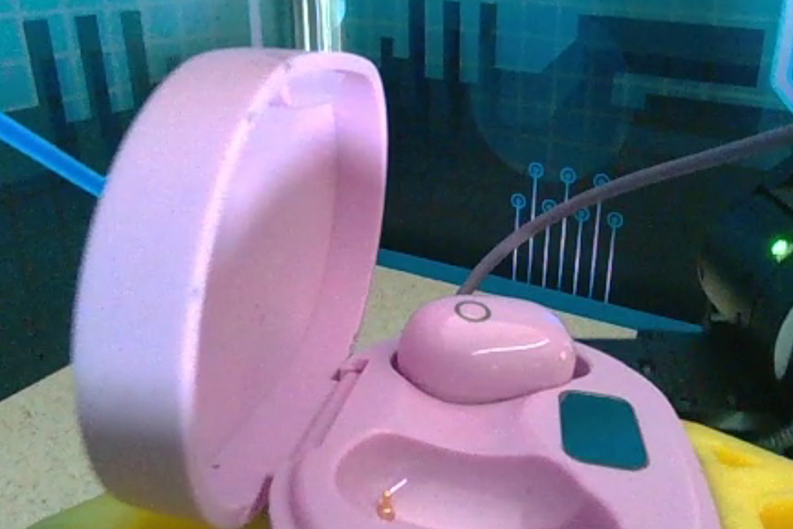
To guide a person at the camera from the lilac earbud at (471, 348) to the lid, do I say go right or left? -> left
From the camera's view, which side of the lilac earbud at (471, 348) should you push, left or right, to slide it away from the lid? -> left
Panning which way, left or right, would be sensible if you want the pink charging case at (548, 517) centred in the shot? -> right
